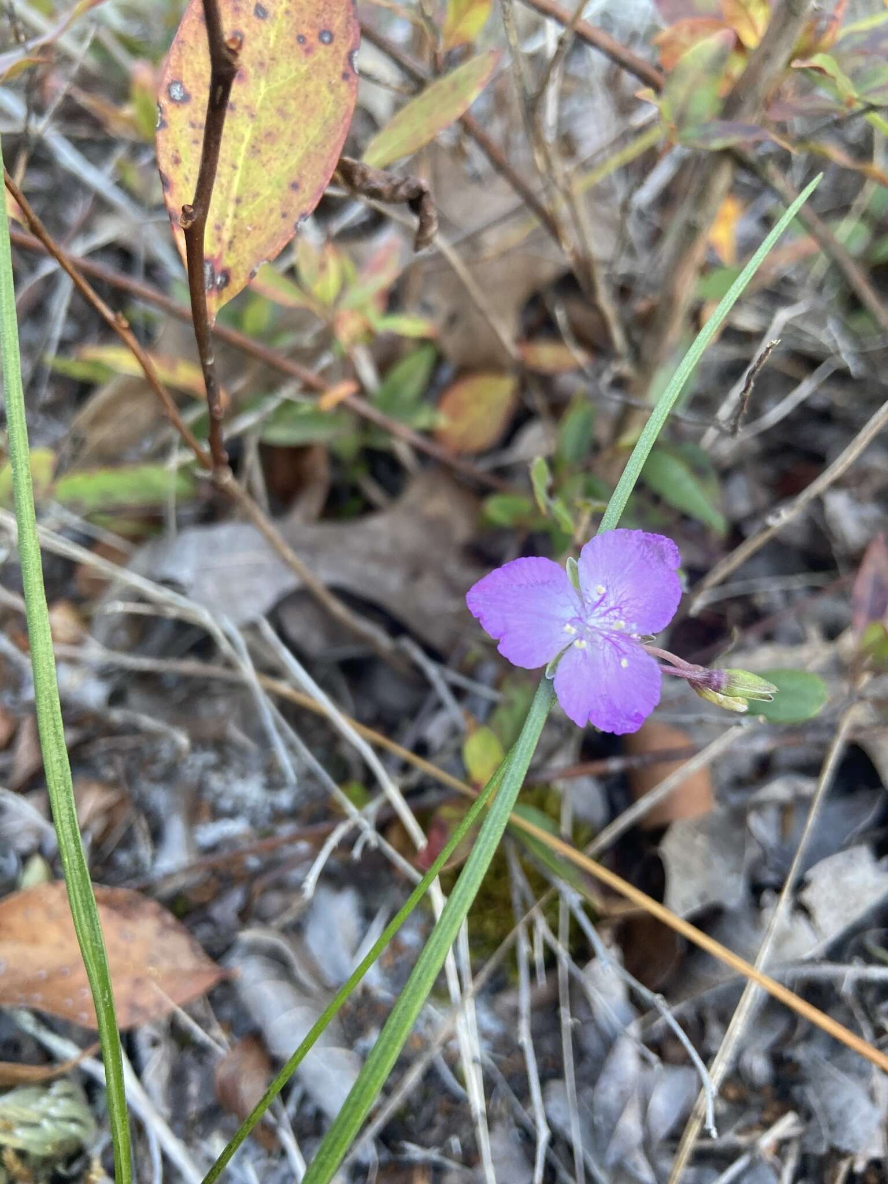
Question: Width across the purple flower, please. Report lengths in cm. Roughly is fine. Format: JSON
Answer: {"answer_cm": 2}

Question: i need the depth for the small green leaf at pixel (122, 487)
Report lengths in cm. Roughly is fine. Format: JSON
Answer: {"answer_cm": 19}

Question: What's the distance to the purple flower from the camera position? Report lengths in cm. Roughly is fine. Format: JSON
Answer: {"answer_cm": 13}

